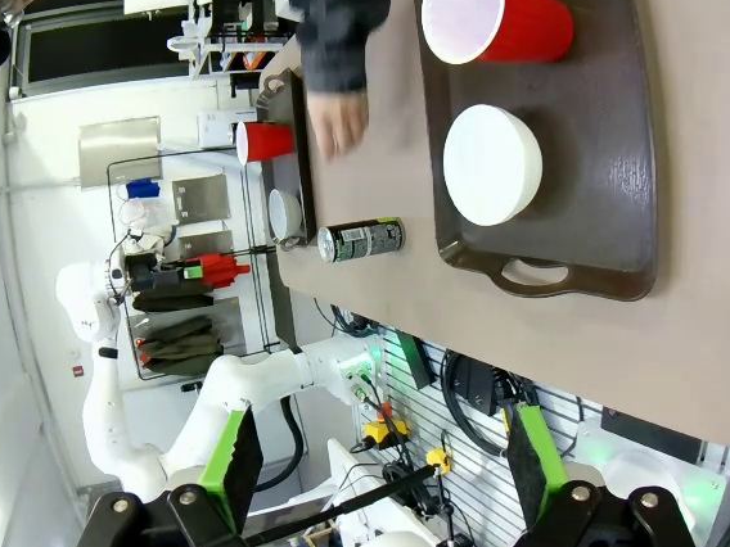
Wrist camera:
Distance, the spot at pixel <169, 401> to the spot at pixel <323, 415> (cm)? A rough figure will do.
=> ~173 cm
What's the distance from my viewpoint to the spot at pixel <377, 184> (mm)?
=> Looks like 717 mm.
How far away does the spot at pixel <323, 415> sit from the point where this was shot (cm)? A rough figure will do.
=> 403 cm, roughly.
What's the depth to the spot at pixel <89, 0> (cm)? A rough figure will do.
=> Somewhere near 317 cm.
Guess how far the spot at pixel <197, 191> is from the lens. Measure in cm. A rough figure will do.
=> I'd estimate 416 cm.
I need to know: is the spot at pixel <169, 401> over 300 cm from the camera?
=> yes
